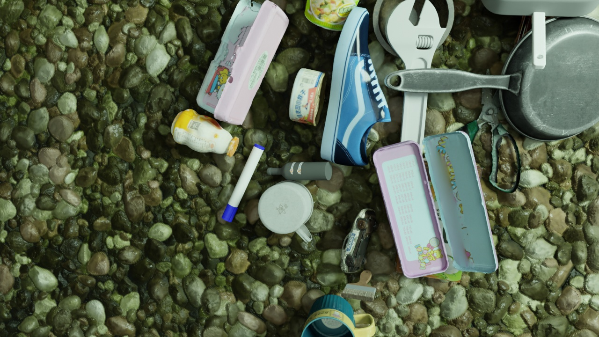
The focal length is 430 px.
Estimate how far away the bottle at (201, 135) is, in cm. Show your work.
Opposite edges: (172, 121), (236, 149)
Physical span parallel to the image plane ≈ 11.8 cm
Span in pixels = √((236 - 172)² + (149 - 121)²) = 70 px
Distance from the camera = focal length · physical span / span in pixels = 430 · 11.8 / 70 = 72.5 cm
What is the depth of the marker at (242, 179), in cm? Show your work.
Opposite edges: (259, 145), (225, 221)
Physical span parallel to the image plane ≈ 14.4 cm
Span in pixels = √((259 - 225)² + (221 - 145)²) = 83 px
Distance from the camera = focal length · physical span / span in pixels = 430 · 14.4 / 83 = 74.6 cm
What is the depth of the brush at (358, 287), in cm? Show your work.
Opposite edges: (341, 293), (375, 293)
Physical span parallel to the image plane ≈ 5.3 cm
Span in pixels = 375 - 341 = 34 px
Distance from the camera = focal length · physical span / span in pixels = 430 · 5.3 / 34 = 67.0 cm
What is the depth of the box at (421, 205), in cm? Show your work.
Opposite edges: (430, 135), (462, 270)
Physical span parallel to the image plane ≈ 20.7 cm
Span in pixels = √((462 - 430)² + (270 - 135)²) = 139 px
Distance from the camera = focal length · physical span / span in pixels = 430 · 20.7 / 139 = 64.0 cm
